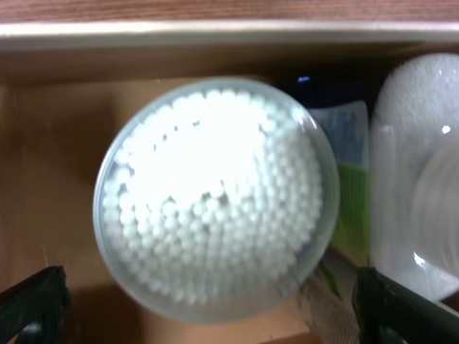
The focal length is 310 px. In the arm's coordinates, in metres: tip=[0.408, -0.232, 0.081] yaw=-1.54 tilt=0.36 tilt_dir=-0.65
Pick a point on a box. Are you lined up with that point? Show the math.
Box: at (27, 91)
Where the gripper would land: (205, 274)
Error right in the image ≈ -0.071 m
Error up in the image ≈ 0.062 m
Image right, in the arm's axes = (cos(yaw), sin(yaw)) = (cos(-1.54), sin(-1.54)) = (0.031, -1.000)
Image up, in the arm's axes = (-sin(yaw), cos(yaw)) = (1.000, 0.031)
Move = error right * image right + error up * image up = -0.071 * (0.031, -1.000) + 0.062 * (1.000, 0.031) = (0.060, 0.073) m
Target = tip + move = (0.408, -0.232) + (0.060, 0.073) = (0.468, -0.159) m
Distance to move = sqrt(0.060^2 + 0.073^2) = 0.094 m
Lined up (within 0.02 m)? 0.094 >= 0.02, so no
